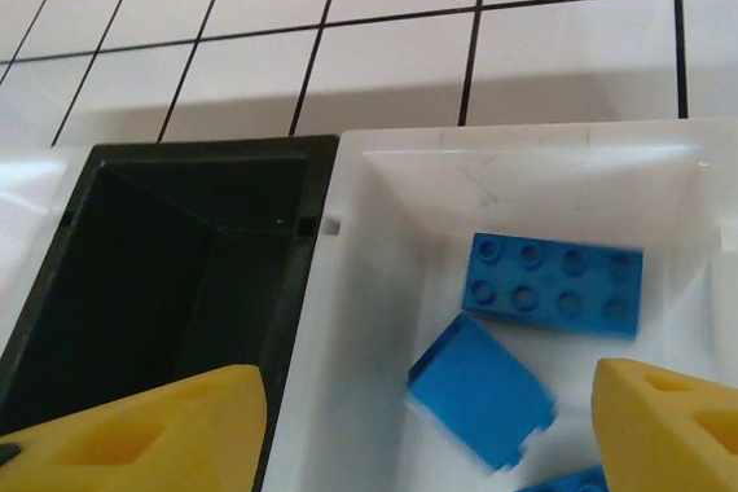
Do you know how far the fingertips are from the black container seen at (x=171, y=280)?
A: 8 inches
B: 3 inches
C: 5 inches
A
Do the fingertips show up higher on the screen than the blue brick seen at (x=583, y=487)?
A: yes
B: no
A
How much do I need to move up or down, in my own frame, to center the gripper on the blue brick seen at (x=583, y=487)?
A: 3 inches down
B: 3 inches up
A
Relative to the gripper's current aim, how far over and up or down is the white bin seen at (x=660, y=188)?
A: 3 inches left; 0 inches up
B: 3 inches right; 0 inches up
B
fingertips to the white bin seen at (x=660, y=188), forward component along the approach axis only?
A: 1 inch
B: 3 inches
B
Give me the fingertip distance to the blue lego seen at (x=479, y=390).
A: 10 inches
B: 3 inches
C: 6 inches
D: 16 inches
B
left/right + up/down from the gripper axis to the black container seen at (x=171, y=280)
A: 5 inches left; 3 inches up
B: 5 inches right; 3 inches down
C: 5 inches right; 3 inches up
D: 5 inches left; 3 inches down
D
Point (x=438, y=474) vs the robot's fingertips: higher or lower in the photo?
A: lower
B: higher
A
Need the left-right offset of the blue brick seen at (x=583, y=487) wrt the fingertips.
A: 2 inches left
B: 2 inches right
B
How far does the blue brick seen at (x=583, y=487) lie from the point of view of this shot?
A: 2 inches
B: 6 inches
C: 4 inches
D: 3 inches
B
